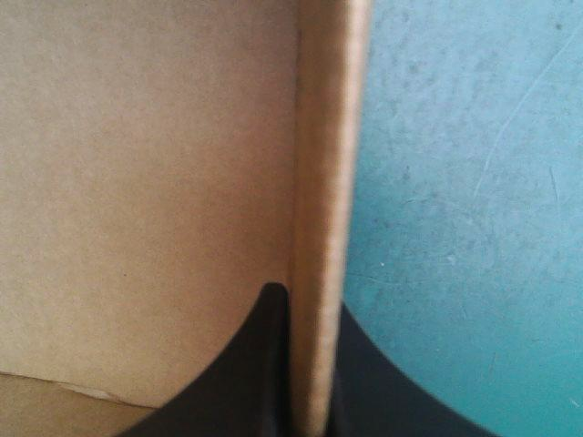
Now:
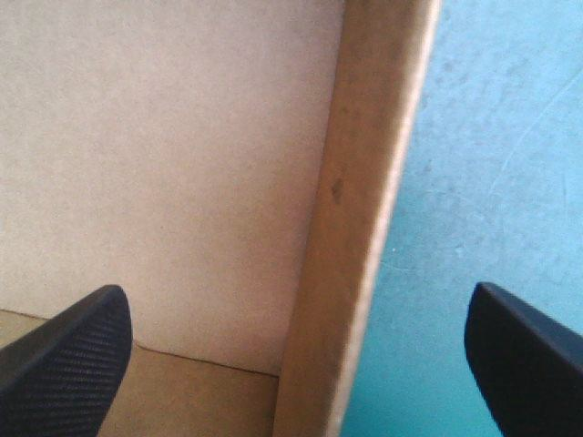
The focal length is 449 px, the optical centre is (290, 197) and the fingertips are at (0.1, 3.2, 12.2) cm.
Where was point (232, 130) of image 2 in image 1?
[189, 164]
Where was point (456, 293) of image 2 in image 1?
[454, 302]
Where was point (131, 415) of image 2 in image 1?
out of view
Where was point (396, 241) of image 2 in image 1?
[384, 256]
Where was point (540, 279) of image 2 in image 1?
[541, 278]
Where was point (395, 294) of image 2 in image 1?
[391, 310]
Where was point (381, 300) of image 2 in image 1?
[377, 319]
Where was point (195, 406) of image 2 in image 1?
out of view
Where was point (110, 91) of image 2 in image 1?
[49, 132]
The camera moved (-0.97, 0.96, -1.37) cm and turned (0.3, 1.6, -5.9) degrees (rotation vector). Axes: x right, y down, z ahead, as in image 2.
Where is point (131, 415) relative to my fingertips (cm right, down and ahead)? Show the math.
Same point in image 1: out of view, so can't triangulate
Estimated depth ≈ 17.2 cm
Right of the camera = (x - centre x) × depth / focal length = (131 - 290) × 17.2 / 449 = -6.1 cm
Down from the camera = (y - centre y) × depth / focal length = (415 - 197) × 17.2 / 449 = 8.4 cm
From the fingertips = (right, down, depth) - fingertips = (-6.1, 8.4, 17.2) - (0.1, 3.2, 12.2) = (-6.2, 5.2, 5.0) cm
If I closed now, would that point be between the fingertips? no
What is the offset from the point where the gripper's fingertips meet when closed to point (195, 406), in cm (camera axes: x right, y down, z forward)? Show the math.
Same point in image 1: out of view, so can't triangulate
Estimated depth ≈ 18.0 cm
Right of the camera = (x - centre x) × depth / focal length = (195 - 290) × 18.0 / 449 = -3.8 cm
Down from the camera = (y - centre y) × depth / focal length = (406 - 197) × 18.0 / 449 = 8.4 cm
From the fingertips = (right, down, depth) - fingertips = (-3.8, 8.4, 18.0) - (0.1, 3.2, 12.2) = (-3.9, 5.2, 5.8) cm
If I closed now, would that point be between the fingertips? no
